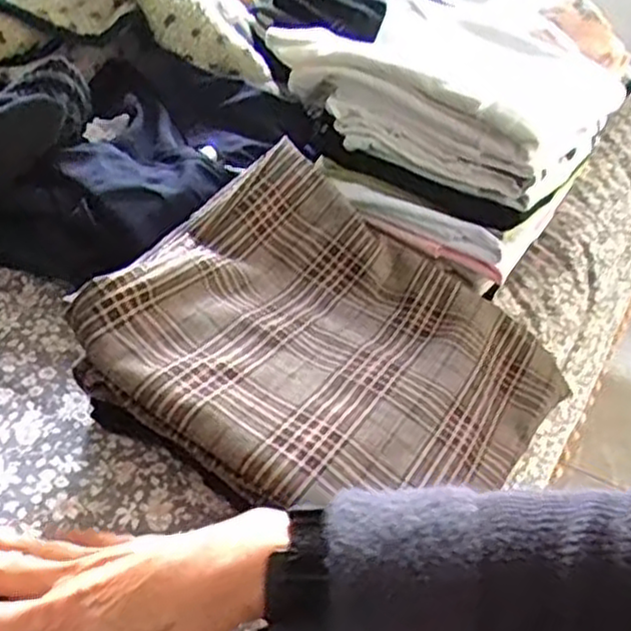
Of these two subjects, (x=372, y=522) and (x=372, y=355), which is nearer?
(x=372, y=522)

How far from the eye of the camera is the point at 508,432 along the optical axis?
540 millimetres

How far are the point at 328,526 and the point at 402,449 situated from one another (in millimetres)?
161

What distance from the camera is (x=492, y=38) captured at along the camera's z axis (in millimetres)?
795

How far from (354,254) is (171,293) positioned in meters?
0.17

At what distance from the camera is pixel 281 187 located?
2.044 feet

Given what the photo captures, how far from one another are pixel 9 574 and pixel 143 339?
0.16m

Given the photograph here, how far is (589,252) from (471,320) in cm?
28.9

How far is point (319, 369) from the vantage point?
51.4cm

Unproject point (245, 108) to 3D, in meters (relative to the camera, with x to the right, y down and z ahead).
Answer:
(-0.069, -0.206, 0.777)

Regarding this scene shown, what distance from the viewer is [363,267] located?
0.62m

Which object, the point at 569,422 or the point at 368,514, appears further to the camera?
the point at 569,422

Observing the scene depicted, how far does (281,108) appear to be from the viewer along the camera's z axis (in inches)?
29.77

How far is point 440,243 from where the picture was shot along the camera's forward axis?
0.68 metres

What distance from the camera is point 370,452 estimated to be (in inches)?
18.35

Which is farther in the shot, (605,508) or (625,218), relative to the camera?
(625,218)

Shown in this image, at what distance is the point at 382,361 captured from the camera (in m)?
0.54

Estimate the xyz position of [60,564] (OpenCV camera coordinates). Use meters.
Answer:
(-0.124, 0.121, 0.375)

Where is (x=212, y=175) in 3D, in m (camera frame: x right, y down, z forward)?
(-0.085, -0.116, 0.647)

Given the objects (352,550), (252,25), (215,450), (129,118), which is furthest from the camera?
(252,25)

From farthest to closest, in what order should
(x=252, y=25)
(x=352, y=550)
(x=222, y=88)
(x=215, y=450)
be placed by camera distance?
1. (x=252, y=25)
2. (x=222, y=88)
3. (x=215, y=450)
4. (x=352, y=550)

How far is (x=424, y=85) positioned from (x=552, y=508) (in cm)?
43.7

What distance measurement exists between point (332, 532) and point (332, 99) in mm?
492
